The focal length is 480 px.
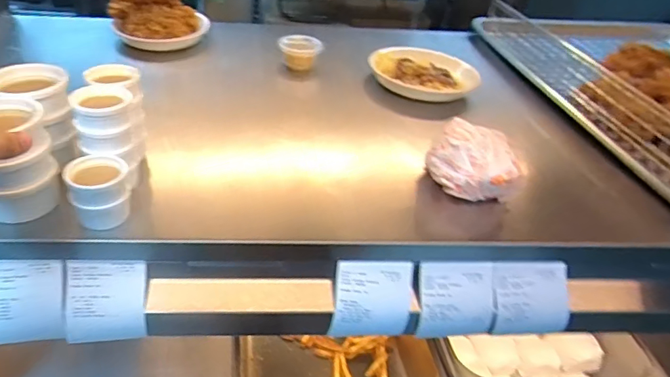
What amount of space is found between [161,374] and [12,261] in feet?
1.381

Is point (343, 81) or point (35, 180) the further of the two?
point (343, 81)

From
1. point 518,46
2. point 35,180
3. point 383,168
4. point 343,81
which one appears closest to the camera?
point 35,180

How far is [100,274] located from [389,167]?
35.5cm

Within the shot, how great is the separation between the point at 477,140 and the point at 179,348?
59.4 cm

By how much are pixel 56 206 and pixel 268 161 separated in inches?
9.69

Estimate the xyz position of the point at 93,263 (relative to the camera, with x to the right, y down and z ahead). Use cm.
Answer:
(-24.5, 7.5, 44.8)

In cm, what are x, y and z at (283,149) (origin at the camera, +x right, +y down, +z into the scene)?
(-6.8, -4.9, 60.7)

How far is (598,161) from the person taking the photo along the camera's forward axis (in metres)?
0.708

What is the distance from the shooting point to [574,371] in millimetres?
849

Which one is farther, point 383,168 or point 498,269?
point 383,168

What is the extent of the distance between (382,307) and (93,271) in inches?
11.79

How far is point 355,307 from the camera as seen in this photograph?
49.7 centimetres

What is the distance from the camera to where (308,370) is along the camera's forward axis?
2.671ft

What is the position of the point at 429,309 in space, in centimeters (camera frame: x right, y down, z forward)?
(9.7, 12.9, 51.8)

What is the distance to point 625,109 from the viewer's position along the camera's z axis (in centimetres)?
72.7

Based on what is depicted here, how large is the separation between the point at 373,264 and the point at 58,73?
40.1cm

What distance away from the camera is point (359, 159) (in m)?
0.607

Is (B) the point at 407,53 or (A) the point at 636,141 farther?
(B) the point at 407,53

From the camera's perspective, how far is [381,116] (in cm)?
73.5

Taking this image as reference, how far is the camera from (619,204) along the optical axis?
65.7 centimetres

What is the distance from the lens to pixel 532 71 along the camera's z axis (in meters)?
0.899

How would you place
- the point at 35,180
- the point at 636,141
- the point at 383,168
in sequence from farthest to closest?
1. the point at 636,141
2. the point at 383,168
3. the point at 35,180
